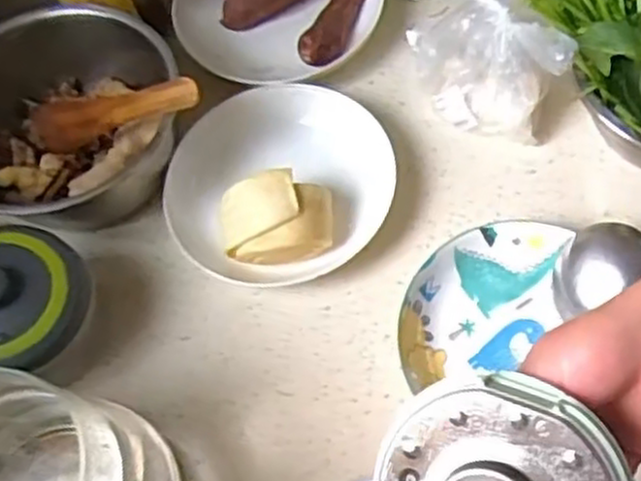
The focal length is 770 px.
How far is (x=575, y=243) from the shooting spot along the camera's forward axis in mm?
630

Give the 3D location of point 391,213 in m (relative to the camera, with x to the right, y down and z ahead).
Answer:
(0.065, -0.024, 0.694)

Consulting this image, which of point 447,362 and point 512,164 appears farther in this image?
point 512,164

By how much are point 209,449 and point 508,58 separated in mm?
414

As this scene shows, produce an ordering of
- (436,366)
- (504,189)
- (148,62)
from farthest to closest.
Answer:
(148,62)
(504,189)
(436,366)

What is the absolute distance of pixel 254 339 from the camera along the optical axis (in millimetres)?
675

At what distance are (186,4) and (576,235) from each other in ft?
1.506

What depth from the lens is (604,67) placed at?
1.910 feet

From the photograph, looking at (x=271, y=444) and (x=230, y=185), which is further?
(x=230, y=185)

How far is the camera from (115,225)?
747mm

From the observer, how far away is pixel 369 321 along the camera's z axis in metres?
0.667

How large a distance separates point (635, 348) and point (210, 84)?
1.721ft

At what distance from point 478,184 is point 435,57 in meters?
0.130

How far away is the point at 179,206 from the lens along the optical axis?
0.708 m

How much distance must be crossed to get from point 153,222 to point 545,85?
1.254ft

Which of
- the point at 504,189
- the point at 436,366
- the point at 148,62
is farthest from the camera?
the point at 148,62

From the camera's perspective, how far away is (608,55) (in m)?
0.572

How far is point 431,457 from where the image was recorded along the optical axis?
385 mm

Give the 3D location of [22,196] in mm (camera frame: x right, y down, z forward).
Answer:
(-261, -39, 734)

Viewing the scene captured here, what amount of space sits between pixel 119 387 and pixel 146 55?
1.041 ft

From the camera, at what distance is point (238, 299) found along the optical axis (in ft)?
2.278

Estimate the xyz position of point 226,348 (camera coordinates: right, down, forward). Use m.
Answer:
(-0.078, 0.092, 0.674)

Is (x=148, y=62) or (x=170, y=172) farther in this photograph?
(x=148, y=62)
